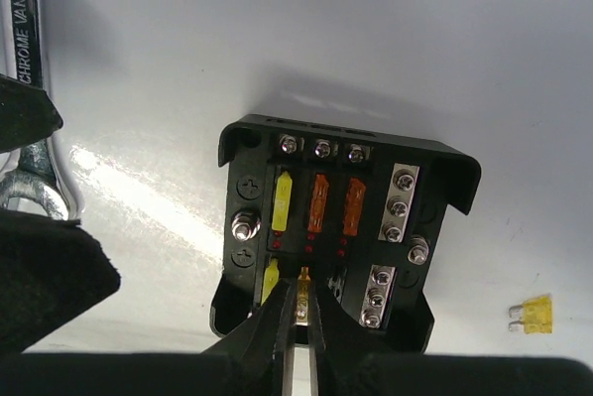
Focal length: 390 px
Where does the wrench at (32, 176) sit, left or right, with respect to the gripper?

Left

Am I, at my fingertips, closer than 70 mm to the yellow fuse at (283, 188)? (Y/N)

Y

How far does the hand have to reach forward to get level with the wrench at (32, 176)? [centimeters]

About 4.3 cm

